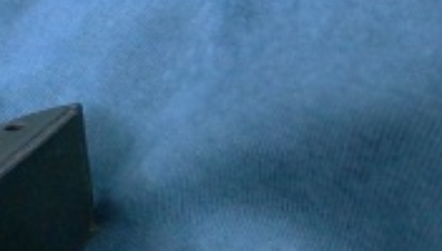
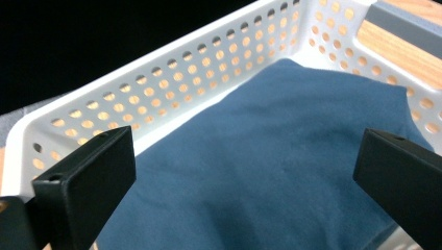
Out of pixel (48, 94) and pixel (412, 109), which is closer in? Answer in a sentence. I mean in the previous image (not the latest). Pixel (412, 109) is closer.
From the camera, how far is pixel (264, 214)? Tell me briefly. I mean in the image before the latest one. Approximately 0.076 meters.
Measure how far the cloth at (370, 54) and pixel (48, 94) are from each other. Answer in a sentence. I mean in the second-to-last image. It's about 0.053 meters.
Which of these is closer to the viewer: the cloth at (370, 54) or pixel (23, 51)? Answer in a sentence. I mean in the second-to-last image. The cloth at (370, 54) is the nearer one.
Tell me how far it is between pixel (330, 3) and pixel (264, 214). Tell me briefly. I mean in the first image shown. About 0.033 meters, straight-line.
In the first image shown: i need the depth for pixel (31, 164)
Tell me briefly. 0.073 meters.
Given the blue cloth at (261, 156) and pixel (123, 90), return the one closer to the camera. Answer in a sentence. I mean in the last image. The blue cloth at (261, 156) is closer.
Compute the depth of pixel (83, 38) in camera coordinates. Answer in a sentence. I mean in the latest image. The camera is 0.833 meters from pixel (83, 38).
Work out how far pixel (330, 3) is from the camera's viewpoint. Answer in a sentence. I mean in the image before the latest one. The depth is 0.081 meters.
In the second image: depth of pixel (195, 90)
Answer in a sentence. That's 0.233 meters.
